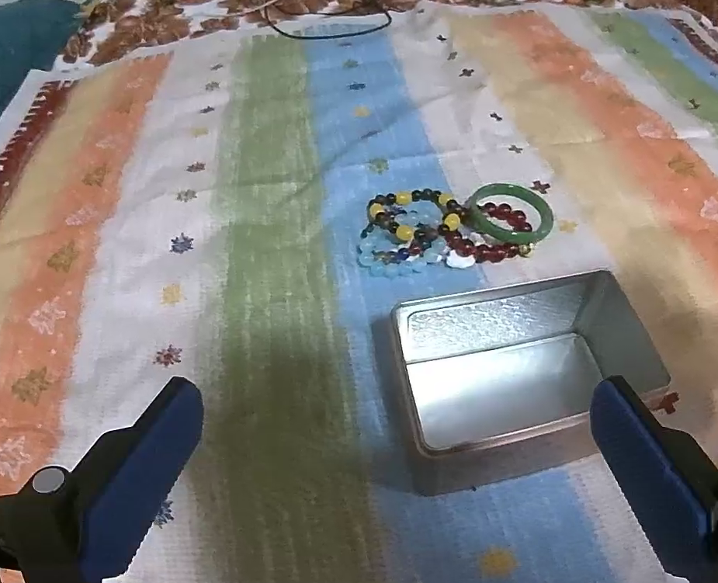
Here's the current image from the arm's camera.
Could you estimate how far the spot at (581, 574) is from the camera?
Approximately 20.4 centimeters.

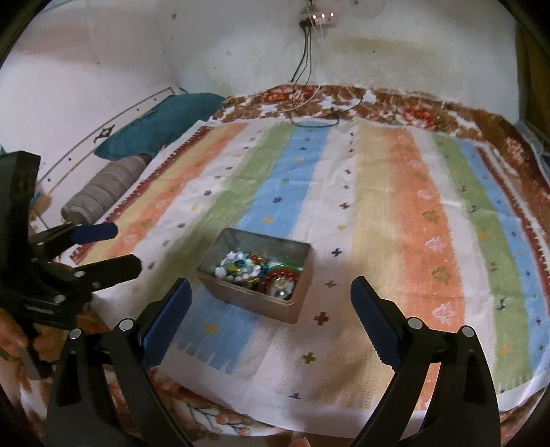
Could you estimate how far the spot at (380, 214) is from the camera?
Approximately 36.7 centimeters.

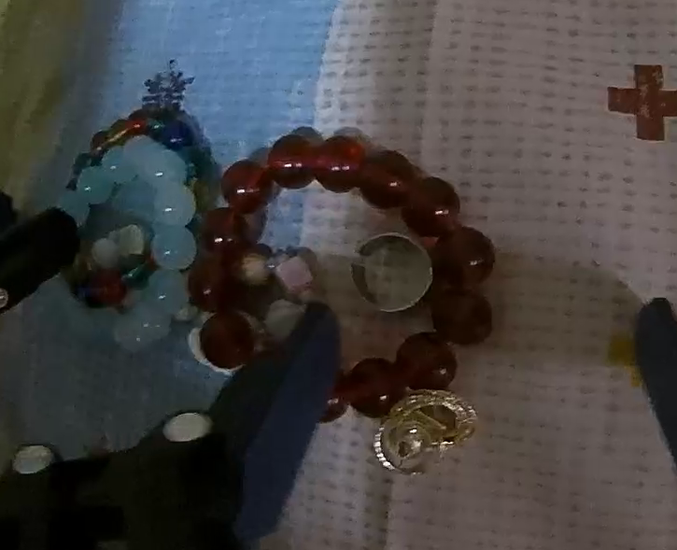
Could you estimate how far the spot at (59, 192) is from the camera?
Approximately 17.9 centimeters.

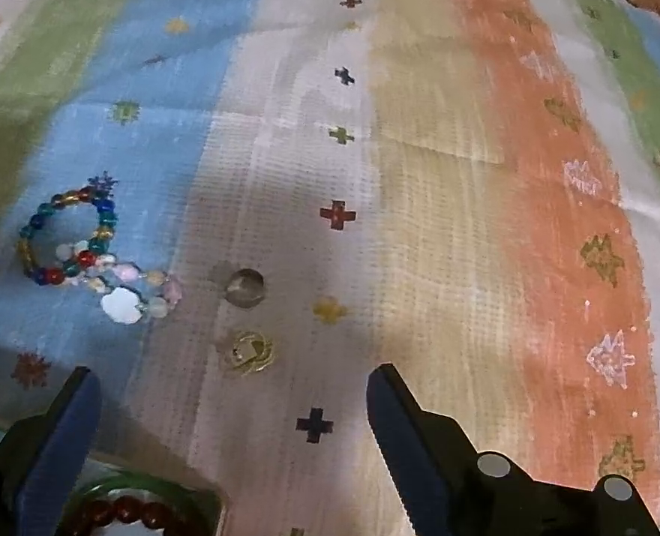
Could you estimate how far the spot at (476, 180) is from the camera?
Approximately 28.4 centimeters.

